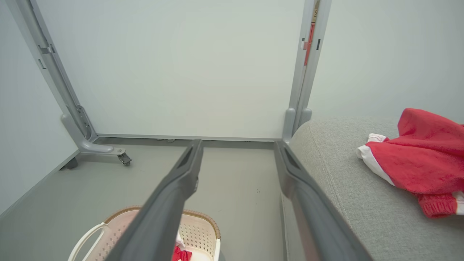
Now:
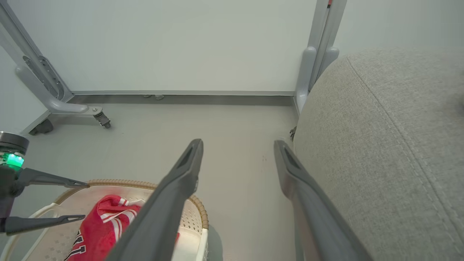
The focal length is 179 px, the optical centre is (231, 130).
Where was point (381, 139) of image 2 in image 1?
[319, 175]
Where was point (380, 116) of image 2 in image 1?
[319, 163]
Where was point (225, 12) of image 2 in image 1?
[229, 84]
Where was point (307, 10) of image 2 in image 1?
[286, 84]
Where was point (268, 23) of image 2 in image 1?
[259, 92]
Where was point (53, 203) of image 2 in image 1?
[103, 222]
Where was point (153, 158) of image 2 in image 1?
hidden
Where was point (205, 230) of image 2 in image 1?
[218, 240]
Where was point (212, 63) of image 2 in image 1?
[217, 116]
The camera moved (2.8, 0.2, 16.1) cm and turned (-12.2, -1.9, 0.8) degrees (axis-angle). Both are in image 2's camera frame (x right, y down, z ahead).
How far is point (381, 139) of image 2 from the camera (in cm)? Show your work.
In image 1: (319, 175)
Lens distortion: small
Without the rotation = (319, 175) rotated by (12.2, 1.9, -0.8) degrees = (324, 135)
Parallax in x = 324 - 381 = -57 px
Pixels from centre = 324 - 231 = 93 px
Depth = (focal length * move right - pixels from centre * move ahead) / parallax = (179 * 2.8 - 93 * 16.1) / (-57) = (501.2 - 1497.3) / (-57) = -996.1 / (-57) = 17.5 cm
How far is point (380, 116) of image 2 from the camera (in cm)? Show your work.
In image 1: (319, 163)
Lens distortion: small
Without the rotation = (319, 163) rotated by (12.2, 1.9, -0.8) degrees = (325, 123)
Parallax in x = 325 - 380 = -55 px
Pixels from centre = 325 - 231 = 94 px
Depth = (focal length * move right - pixels from centre * move ahead) / parallax = (179 * 2.8 - 94 * 16.1) / (-55) = (501.2 - 1513.4) / (-55) = -1012.2 / (-55) = 18.4 cm
